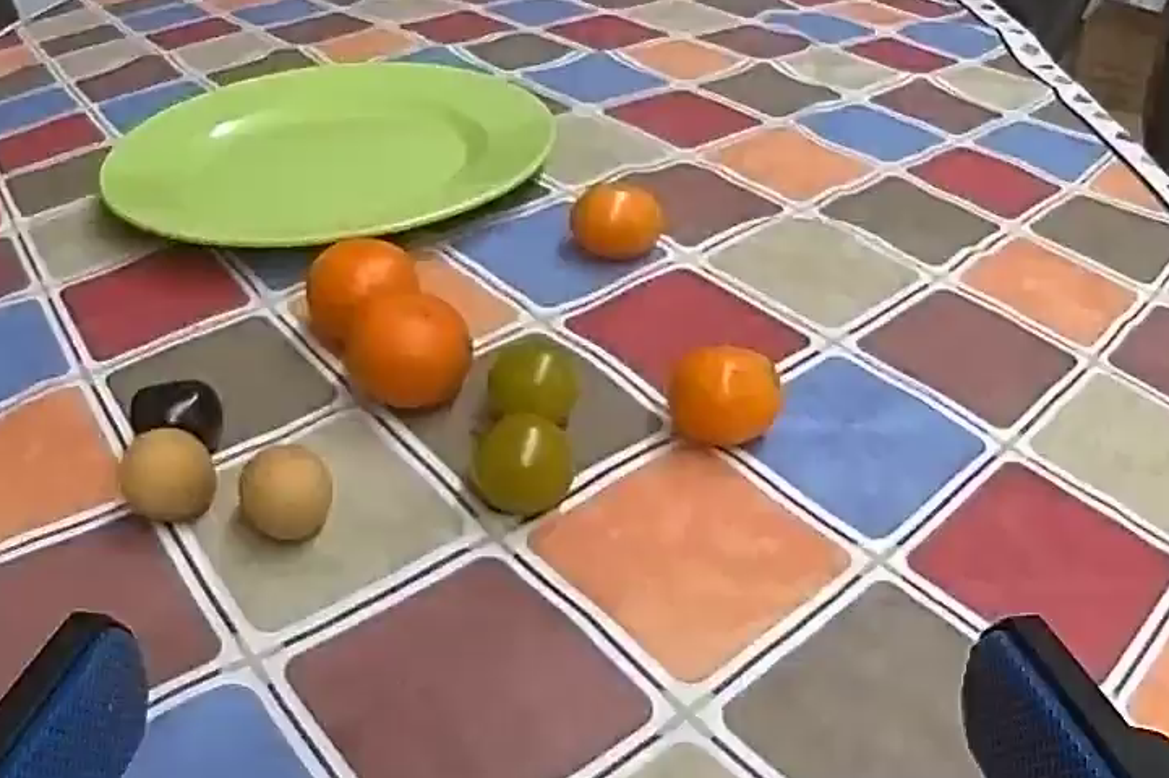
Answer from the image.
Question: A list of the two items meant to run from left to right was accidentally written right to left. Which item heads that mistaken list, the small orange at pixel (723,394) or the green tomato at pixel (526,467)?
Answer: the small orange

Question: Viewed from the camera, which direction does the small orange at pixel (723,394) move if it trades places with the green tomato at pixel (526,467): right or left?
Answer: left

